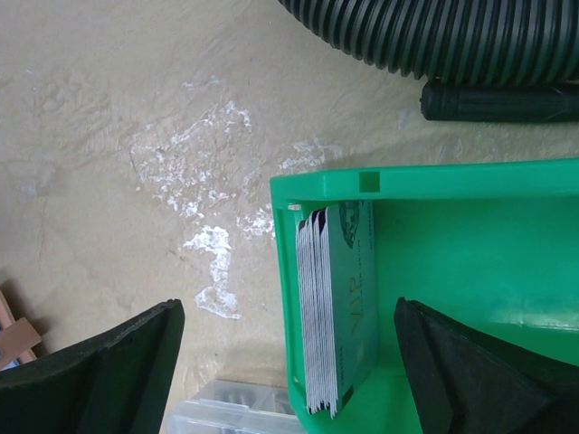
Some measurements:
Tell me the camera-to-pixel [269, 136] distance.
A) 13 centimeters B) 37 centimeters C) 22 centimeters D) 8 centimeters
C
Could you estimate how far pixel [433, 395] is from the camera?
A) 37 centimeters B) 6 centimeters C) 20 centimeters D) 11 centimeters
D
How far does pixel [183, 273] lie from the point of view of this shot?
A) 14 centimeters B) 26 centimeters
B
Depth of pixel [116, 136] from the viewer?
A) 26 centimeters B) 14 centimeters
A
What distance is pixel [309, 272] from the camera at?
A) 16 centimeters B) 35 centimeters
A
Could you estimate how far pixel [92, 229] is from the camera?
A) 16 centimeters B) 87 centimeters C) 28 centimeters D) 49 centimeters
C
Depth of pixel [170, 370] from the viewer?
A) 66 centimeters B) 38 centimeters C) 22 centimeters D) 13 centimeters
D
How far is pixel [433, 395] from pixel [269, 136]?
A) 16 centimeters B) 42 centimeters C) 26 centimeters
A
